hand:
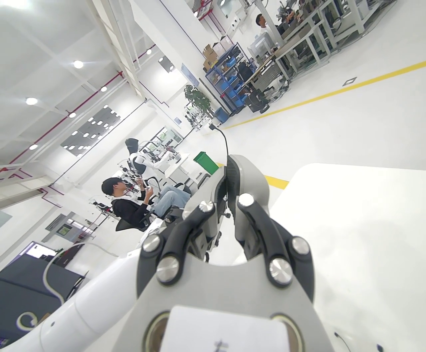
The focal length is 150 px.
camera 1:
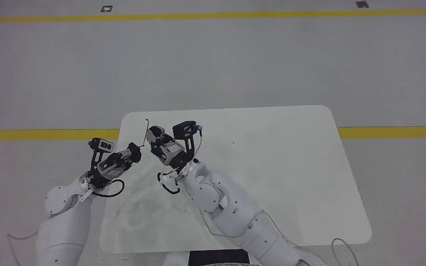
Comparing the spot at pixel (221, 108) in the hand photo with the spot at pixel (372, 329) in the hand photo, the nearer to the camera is the spot at pixel (372, 329) in the hand photo.
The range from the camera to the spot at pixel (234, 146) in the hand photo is 3.1 meters.
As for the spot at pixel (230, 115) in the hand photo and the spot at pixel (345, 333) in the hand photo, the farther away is the spot at pixel (230, 115) in the hand photo.
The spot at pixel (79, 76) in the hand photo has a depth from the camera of 4.2 meters.
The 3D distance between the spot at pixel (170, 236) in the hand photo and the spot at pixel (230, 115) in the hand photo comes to 5.2 meters.
